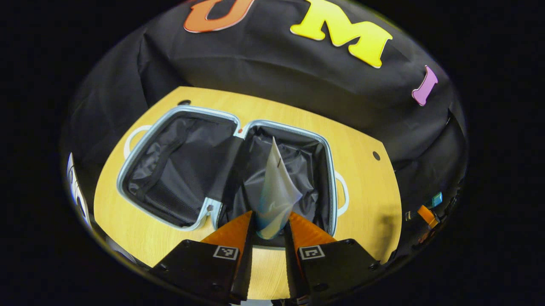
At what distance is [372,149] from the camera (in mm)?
495

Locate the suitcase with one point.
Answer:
(221, 170)

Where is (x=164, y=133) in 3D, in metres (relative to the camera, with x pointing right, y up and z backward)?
(-0.272, 0.061, -0.258)

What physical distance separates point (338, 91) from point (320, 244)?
1.703ft

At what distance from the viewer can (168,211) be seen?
6.29 inches

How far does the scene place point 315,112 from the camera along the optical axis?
1.707 feet

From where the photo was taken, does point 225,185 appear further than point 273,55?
No

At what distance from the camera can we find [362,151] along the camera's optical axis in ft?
1.539

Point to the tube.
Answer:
(274, 191)

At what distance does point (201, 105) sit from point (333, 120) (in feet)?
1.793

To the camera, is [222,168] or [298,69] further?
[298,69]

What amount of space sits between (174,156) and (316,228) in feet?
0.953

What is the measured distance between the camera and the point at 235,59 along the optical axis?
347 mm

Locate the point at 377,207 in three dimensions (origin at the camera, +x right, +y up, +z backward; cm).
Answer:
(36.5, -20.7, -32.5)

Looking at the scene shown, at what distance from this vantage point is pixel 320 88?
410 mm

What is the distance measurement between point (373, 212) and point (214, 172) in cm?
48.1

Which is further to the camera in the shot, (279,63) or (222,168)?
(279,63)

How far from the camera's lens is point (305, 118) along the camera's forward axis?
19.46 inches

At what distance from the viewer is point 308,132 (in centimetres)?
34.0
